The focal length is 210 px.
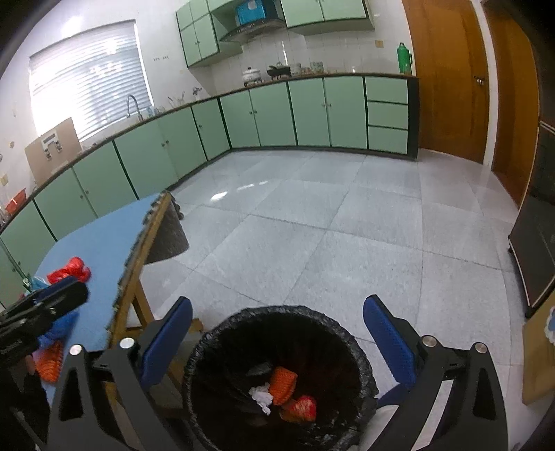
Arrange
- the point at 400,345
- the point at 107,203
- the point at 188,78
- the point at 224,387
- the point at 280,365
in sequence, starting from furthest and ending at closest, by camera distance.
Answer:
1. the point at 188,78
2. the point at 107,203
3. the point at 280,365
4. the point at 224,387
5. the point at 400,345

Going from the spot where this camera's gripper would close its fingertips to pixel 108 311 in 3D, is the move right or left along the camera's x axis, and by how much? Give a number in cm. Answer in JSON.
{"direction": "left", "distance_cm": 21.1}

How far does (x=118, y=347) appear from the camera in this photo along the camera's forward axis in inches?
2.28

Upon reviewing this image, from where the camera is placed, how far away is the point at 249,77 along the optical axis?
190.6 centimetres

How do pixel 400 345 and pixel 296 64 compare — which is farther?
pixel 296 64

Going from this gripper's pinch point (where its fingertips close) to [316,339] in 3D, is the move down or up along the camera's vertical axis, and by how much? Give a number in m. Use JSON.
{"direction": "down", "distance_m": 0.169}

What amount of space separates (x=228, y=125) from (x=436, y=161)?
229.4cm

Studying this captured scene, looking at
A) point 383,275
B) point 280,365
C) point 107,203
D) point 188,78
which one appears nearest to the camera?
point 280,365

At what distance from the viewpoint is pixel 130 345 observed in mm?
61

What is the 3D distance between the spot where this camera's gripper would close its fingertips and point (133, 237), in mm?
311

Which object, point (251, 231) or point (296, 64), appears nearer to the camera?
point (251, 231)

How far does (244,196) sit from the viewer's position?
145.3cm

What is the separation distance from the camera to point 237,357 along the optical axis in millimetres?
407

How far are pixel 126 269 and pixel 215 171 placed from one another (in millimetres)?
1950

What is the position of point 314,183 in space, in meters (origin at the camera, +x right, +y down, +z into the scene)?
(0.254, -0.361, 1.424)

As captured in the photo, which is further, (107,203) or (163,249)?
(107,203)

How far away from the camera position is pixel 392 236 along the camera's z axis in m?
0.91

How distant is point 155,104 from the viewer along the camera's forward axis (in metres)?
1.84

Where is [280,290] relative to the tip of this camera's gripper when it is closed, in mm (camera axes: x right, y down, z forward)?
(8, 170, 669)

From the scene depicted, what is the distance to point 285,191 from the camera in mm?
1399

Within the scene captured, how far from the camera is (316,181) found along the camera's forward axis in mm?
1447

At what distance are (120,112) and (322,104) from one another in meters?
2.08

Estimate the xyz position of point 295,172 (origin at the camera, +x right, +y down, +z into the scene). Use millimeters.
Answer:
(135, -501, 1628)

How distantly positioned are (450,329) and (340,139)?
5.708 ft

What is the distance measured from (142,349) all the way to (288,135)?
2.20 m

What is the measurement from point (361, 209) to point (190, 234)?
1.00m

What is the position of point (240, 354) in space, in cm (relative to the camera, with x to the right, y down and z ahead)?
(-8.2, 25.7, 41.1)
